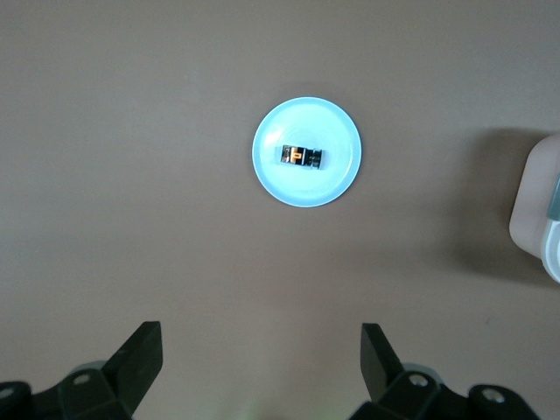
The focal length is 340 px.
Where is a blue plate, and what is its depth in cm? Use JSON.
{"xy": [310, 122], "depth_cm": 58.0}
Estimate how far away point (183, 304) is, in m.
0.663
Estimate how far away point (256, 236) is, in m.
0.627
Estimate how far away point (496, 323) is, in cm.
60.9
